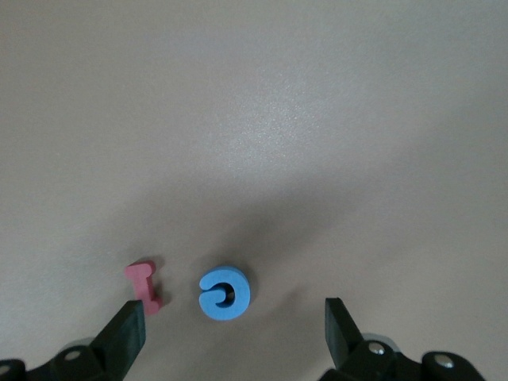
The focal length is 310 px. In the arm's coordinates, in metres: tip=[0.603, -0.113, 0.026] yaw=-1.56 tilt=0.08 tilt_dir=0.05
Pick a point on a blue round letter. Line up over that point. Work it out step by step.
Blue round letter: at (221, 278)
Going straight down, the gripper lands at: (237, 289)
Offset right in the image ≈ -0.009 m
Offset up in the image ≈ 0.007 m
Image right, in the arm's axes = (cos(yaw), sin(yaw)) = (cos(-1.56), sin(-1.56)) = (0.011, -1.000)
Image up, in the arm's axes = (-sin(yaw), cos(yaw)) = (1.000, 0.011)
Move = offset right × image right + offset up × image up = -0.009 × (0.011, -1.000) + 0.007 × (1.000, 0.011) = (0.007, 0.009) m
Goal = tip + move = (0.603, -0.113) + (0.007, 0.009) = (0.610, -0.104) m
Distance to move = √(0.007² + 0.009²) = 0.011 m
Lined up to begin with (within 0.02 m)? 0.011 < 0.02, so yes
